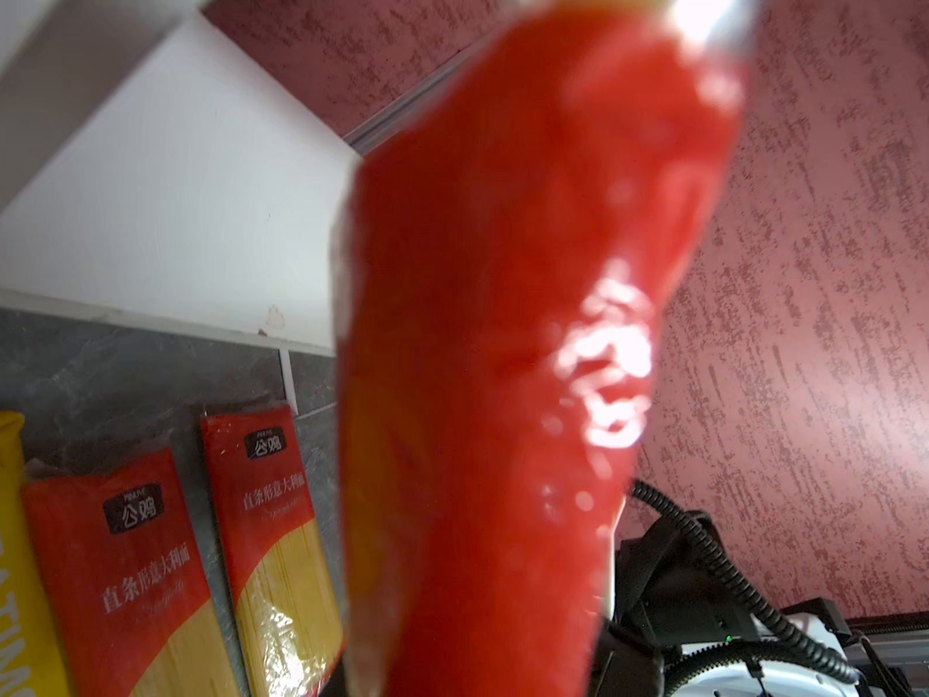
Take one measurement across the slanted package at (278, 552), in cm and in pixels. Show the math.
Actual span ≈ 7.9 cm
Edge pixels: (226, 563), (320, 544)
Apparent span = sqrt((320 - 226)^2 + (563 - 544)^2) = 96 px
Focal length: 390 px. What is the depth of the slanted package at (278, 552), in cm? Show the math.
Depth = focal length * actual span / apparent span = 390 * 7.9 / 96 = 32.1 cm
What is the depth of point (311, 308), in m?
0.242
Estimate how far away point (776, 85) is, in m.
0.549
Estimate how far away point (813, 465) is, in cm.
58.9
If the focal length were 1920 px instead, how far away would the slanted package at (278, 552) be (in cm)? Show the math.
Depth = focal length * actual span / apparent span = 1920 * 7.9 / 96 = 158.0 cm
